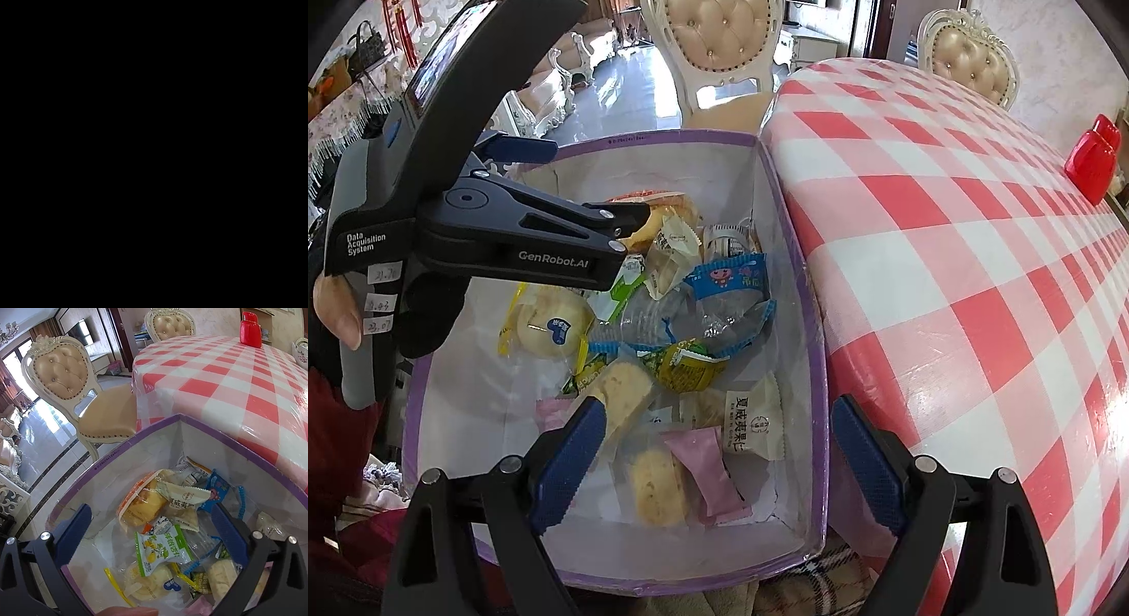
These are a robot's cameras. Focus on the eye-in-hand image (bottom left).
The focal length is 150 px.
The red-and-white check cloth located at 247,391 is at a depth of 20 cm.
The spot at 66,366 is more remote from the camera than the purple-rimmed box located at 244,452 by 48 cm.
Of the green packet located at 164,549 and the orange-wrapped cake located at 140,504, the shallower in depth is the green packet.
Taking depth into account, the red-and-white check cloth located at 247,391 and the green packet located at 164,549 are 28 cm apart.
